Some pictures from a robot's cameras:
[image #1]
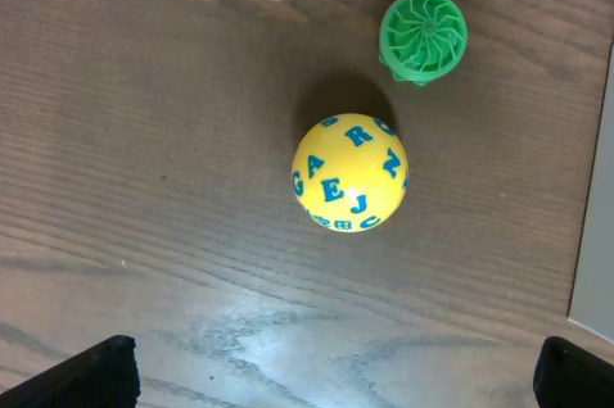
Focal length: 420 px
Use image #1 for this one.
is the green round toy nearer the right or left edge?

Right.

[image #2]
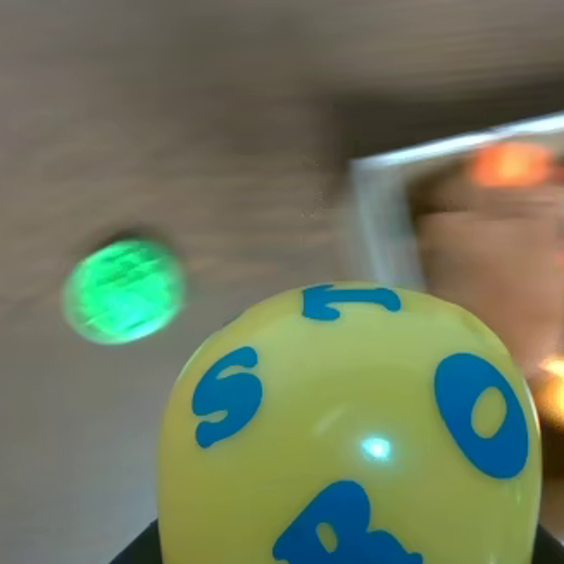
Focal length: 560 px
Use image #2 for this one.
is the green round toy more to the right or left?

Left.

